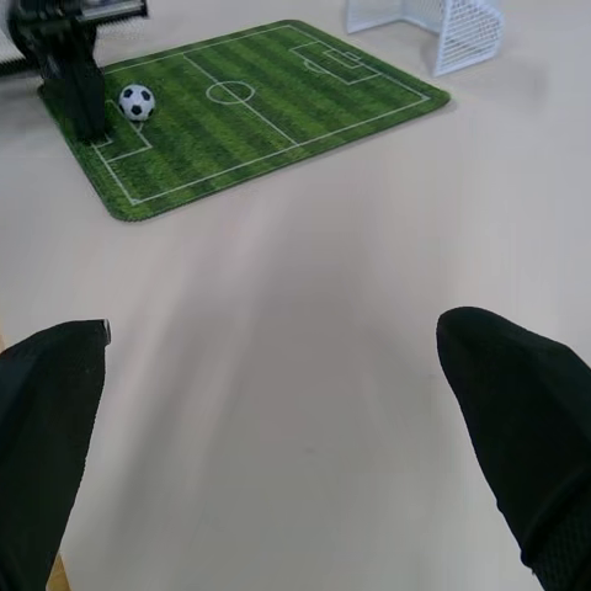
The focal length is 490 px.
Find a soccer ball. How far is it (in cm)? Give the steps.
Pixel: (137, 101)
Edge pixels: (123, 89), (149, 115)
Span in pixels = √((149 - 123)² + (115 - 89)²) = 37 px
Actual span ≈ 2.4 cm
Depth = focal length · actual span / span in pixels = 490 · 2.4 / 37 = 31.8 cm
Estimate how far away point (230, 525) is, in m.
0.149
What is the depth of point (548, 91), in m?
0.328
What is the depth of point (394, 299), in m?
0.207
